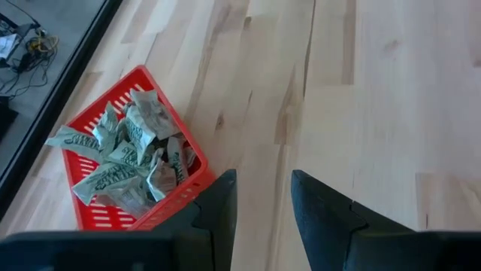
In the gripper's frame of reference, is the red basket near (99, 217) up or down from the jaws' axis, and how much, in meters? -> down by 0.077 m
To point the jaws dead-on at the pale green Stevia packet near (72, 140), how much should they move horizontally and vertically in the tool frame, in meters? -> left by 0.178 m and down by 0.028 m
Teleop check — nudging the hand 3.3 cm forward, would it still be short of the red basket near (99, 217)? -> yes
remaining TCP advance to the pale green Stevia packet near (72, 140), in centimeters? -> roughly 12.5 cm
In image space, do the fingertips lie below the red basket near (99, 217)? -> no
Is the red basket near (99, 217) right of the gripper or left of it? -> left
